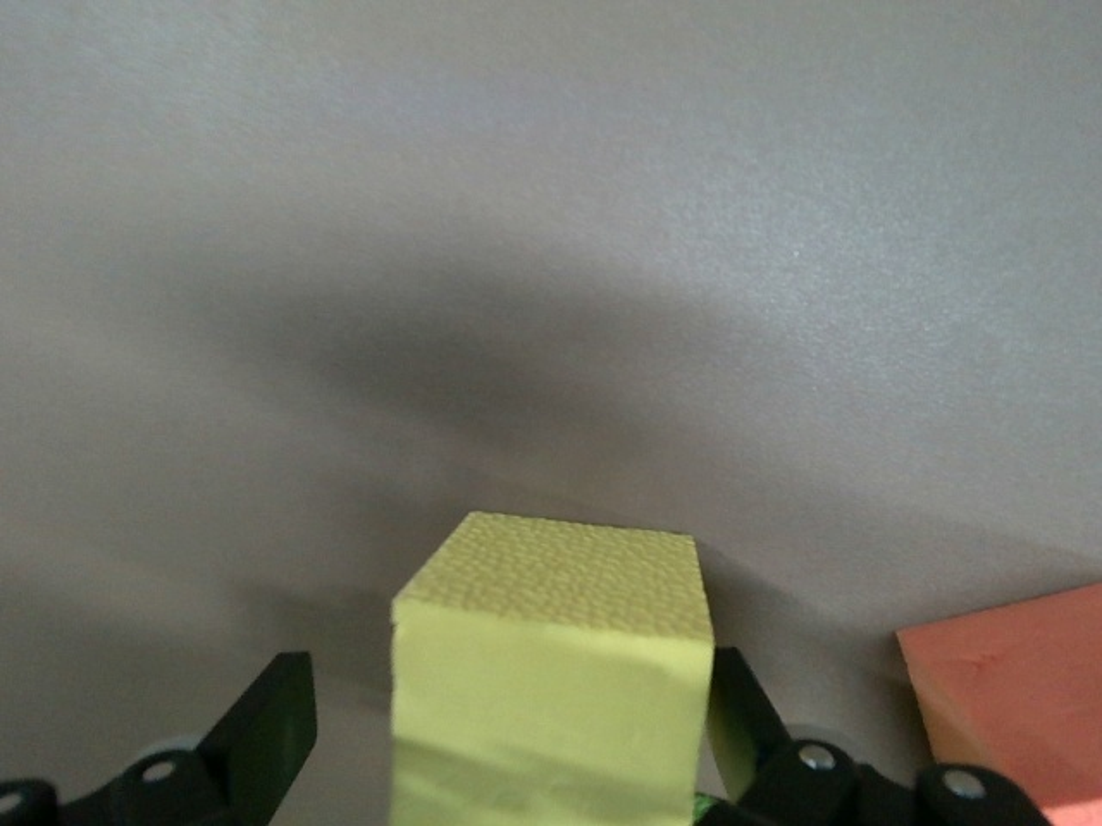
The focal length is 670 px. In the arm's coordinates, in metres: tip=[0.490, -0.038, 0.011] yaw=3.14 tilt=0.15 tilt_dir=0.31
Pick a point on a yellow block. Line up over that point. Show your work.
Yellow block: at (551, 689)
Spot straight below the gripper: (511, 658)
Gap right in the image ≈ 0.017 m
Gap up in the image ≈ 0.022 m (as if seen from straight overhead; perspective puts the point's pixel below the landing spot)
Image right, in the arm's axes = (cos(yaw), sin(yaw)) = (cos(3.14), sin(3.14)) = (-1.000, 0.002)
Image up, in the arm's axes = (-sin(yaw), cos(yaw)) = (-0.002, -1.000)
Move = gap right × image right + gap up × image up = 0.017 × (-1.000, 0.002) + 0.022 × (-0.002, -1.000) = (-0.017, -0.022) m
Goal = tip + move = (0.490, -0.038) + (-0.017, -0.022) = (0.473, -0.060) m
Length of the move = √((-0.017)² + (-0.022)²) = 0.028 m
Lined up before the move (within 0.02 m)? 0.028 ≥ 0.02, so no
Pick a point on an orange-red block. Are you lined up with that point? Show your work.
Orange-red block: at (1016, 706)
Spot straight below the gripper: (511, 658)
Gap right in the image ≈ 0.103 m
Gap up in the image ≈ 0.009 m (as if seen from straight overhead; perspective puts the point's pixel below the landing spot)
Image right, in the arm's axes = (cos(yaw), sin(yaw)) = (cos(3.14), sin(3.14)) = (-1.000, 0.002)
Image up, in the arm's axes = (-sin(yaw), cos(yaw)) = (-0.002, -1.000)
Move = gap right × image right + gap up × image up = 0.103 × (-1.000, 0.002) + 0.009 × (-0.002, -1.000) = (-0.103, -0.009) m
Goal = tip + move = (0.490, -0.038) + (-0.103, -0.009) = (0.387, -0.047) m
Length of the move = √((-0.103)² + (-0.009)²) = 0.103 m
Lined up (within 0.02 m)? 0.103 ≥ 0.02, so no
